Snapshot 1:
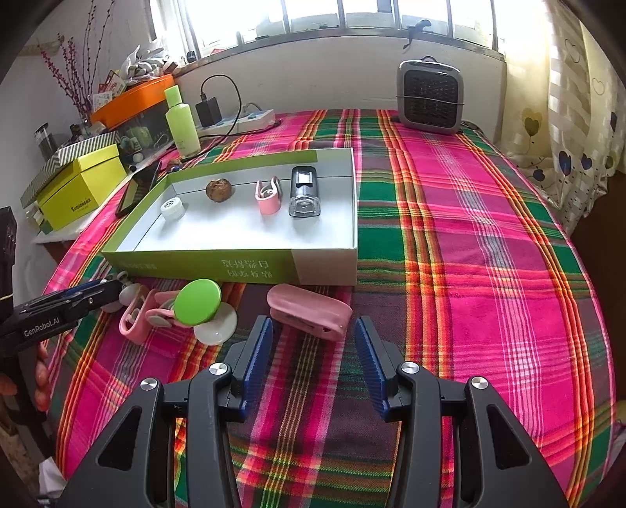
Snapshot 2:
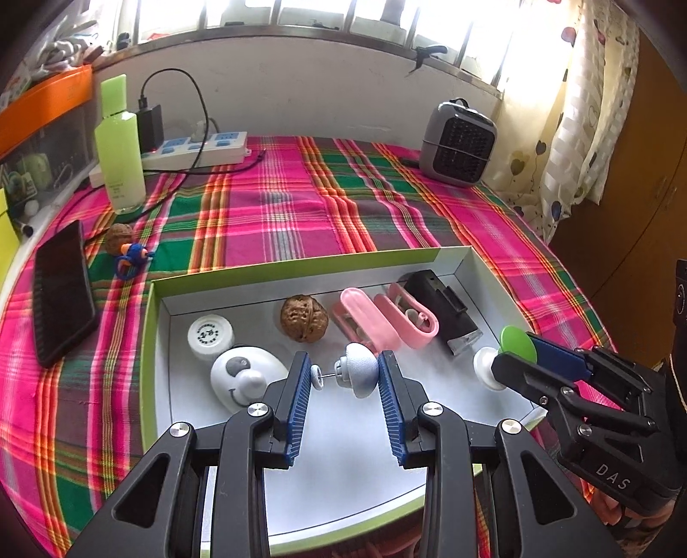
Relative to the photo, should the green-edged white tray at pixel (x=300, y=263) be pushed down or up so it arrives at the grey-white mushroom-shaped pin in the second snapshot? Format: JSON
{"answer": "down"}

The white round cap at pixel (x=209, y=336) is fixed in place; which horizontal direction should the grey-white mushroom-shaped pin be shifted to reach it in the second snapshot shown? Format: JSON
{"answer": "left"}

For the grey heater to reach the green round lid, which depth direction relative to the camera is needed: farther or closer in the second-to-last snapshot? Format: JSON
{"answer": "closer"}

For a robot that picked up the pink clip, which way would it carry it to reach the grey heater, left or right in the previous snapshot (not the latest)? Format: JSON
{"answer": "right"}

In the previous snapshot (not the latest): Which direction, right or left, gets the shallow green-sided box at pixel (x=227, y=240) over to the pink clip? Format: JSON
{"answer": "right"}

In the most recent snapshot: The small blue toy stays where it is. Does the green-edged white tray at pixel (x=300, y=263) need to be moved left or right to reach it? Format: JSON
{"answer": "left"}

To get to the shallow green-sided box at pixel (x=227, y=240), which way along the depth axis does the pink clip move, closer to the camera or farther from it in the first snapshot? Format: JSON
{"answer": "farther"}

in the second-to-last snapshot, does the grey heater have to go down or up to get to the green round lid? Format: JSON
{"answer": "down"}

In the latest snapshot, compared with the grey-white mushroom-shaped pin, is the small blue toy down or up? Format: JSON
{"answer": "up"}

